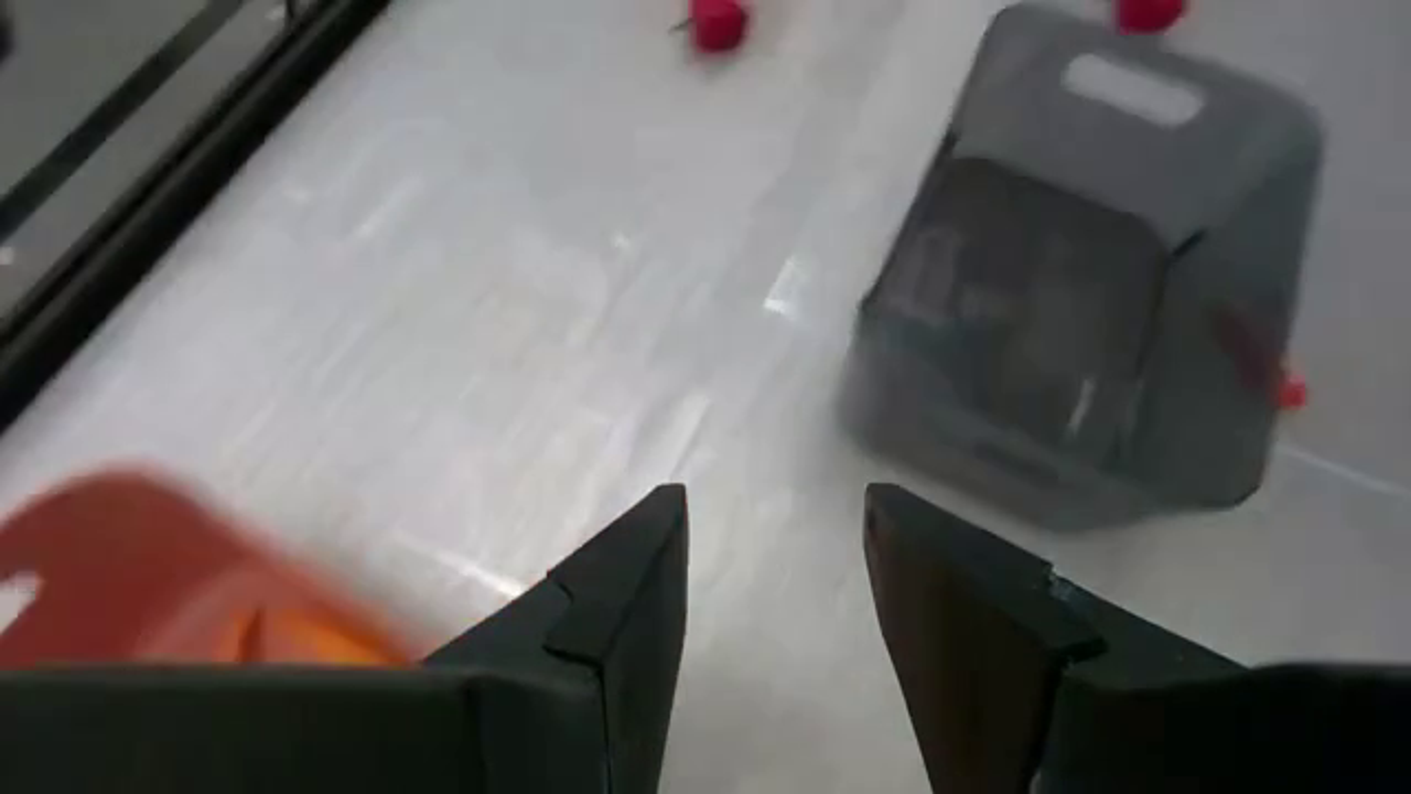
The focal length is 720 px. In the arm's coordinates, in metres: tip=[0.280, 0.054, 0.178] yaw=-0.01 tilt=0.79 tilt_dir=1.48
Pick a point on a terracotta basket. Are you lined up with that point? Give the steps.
Terracotta basket: pixel (153, 578)
Where the gripper would land if it went straight down: (705, 655)
Offset right in the image ≈ -0.200 m
Offset up in the image ≈ 0.023 m
Image right, in the arm's axes = (cos(yaw), sin(yaw)) = (cos(-0.01), sin(-0.01)) = (1.000, -0.010)
Image up, in the arm's axes = (-sin(yaw), cos(yaw)) = (0.010, 1.000)
Move = offset right × image right + offset up × image up = -0.200 × (1.000, -0.010) + 0.023 × (0.010, 1.000) = (-0.200, 0.025) m
Target = tip + move = (0.280, 0.054) + (-0.200, 0.025) = (0.080, 0.079) m
Length of the move = √((-0.200)² + 0.025²) = 0.202 m
Lined up (within 0.02 m)? 0.202 ≥ 0.02, so no
